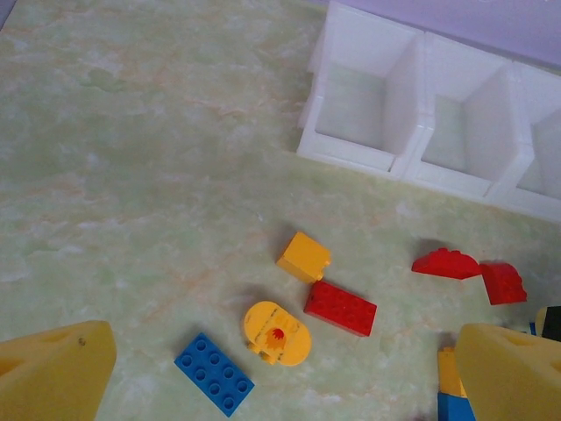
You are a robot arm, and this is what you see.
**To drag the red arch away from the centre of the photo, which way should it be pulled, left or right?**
Right.

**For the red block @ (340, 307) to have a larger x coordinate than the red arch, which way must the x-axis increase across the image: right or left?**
Left.

